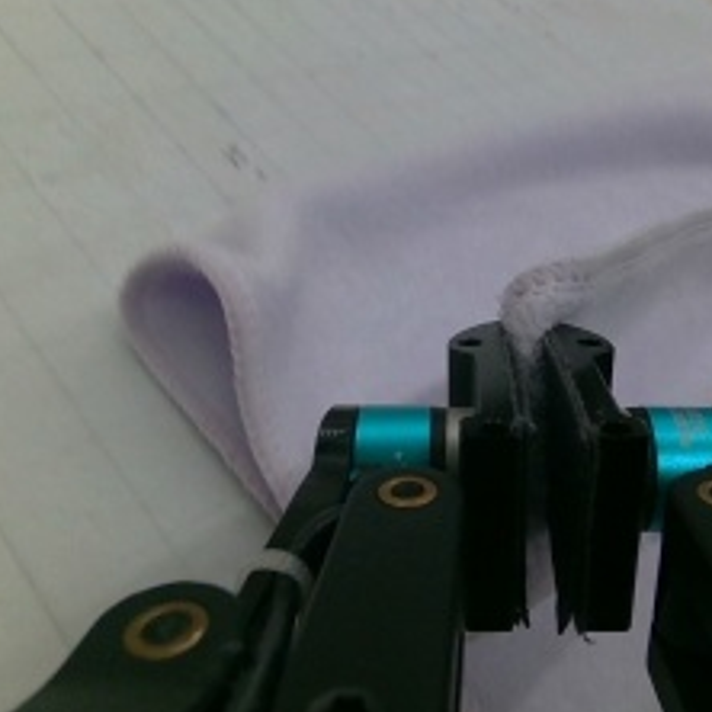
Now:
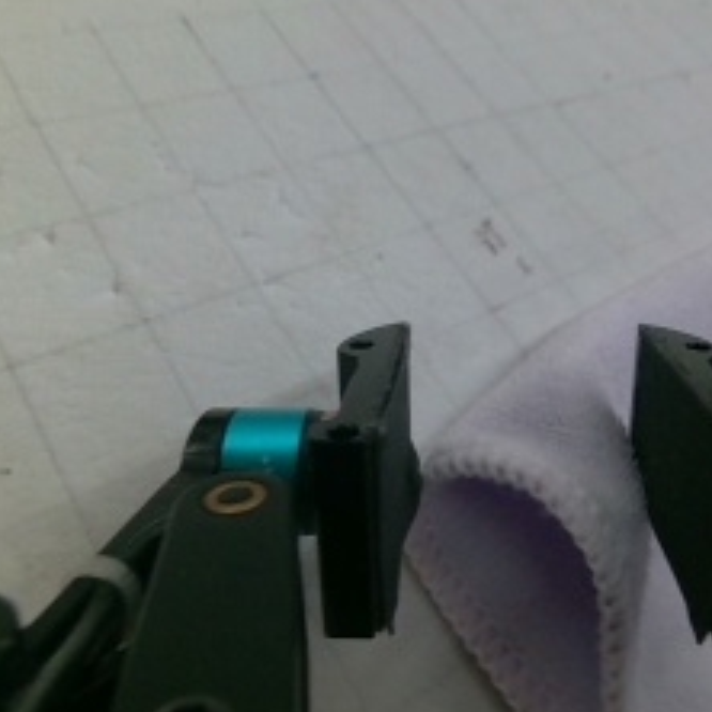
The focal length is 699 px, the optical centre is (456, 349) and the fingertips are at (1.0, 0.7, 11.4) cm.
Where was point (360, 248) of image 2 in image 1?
[122, 160]
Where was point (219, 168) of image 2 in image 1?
[8, 109]
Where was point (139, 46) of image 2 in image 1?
out of view
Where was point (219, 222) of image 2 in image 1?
[4, 142]
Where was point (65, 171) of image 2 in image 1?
out of view
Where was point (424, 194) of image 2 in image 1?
[182, 128]
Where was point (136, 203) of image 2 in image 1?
out of view
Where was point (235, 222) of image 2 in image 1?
[18, 143]
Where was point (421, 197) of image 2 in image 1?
[179, 130]
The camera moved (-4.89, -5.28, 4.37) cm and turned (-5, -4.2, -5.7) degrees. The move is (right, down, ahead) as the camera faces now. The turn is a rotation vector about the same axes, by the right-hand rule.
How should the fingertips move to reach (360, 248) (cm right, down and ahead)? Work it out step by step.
In image 1: (122, 160)
Lens distortion: small
Without the rotation = (122, 160) rotated by (5, 4.2, 5.7) degrees = (197, 70)
Parallax in y = 70 - 248 = -178 px
Pixels from centre = 70 - 349 = -279 px
Depth = (focal length * move down - pixels from centre * move ahead) / parallax = (699 * (-5.28) - (-279) * 4.37) / (-178) = (-3690.72 - (-1219.23)) / (-178) = -2471.49 / (-178) = 13.9 cm
Right of the camera = (x - centre x) * depth / focal length = (360 - 456) * 13.9 / 699 = -1.9 cm
Down from the camera = (y - centre y) * depth / focal length = (248 - 349) * 13.9 / 699 = -2.0 cm
Offset = (right, down, depth) - fingertips = (-1.9, -2.0, 13.9) - (1.0, 0.7, 11.4) = (-2.9, -2.7, 2.5) cm
Between the fingers? no
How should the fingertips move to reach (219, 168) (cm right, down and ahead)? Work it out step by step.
In image 1: (8, 109)
Lens distortion: small
Without the rotation = (8, 109) rotated by (5, 4.2, 5.7) degrees = (91, 9)
Parallax in y = 9 - 168 = -159 px
Pixels from centre = 9 - 349 = -340 px
Depth = (focal length * move down - pixels from centre * move ahead) / parallax = (699 * (-5.28) - (-340) * 4.37) / (-159) = (-3690.72 - (-1485.8)) / (-159) = -2204.92 / (-159) = 13.9 cm
Right of the camera = (x - centre x) * depth / focal length = (219 - 456) * 13.9 / 699 = -4.7 cm
Down from the camera = (y - centre y) * depth / focal length = (168 - 349) * 13.9 / 699 = -3.6 cm
Offset = (right, down, depth) - fingertips = (-4.7, -3.6, 13.9) - (1.0, 0.7, 11.4) = (-5.7, -4.3, 2.5) cm
Between the fingers? no
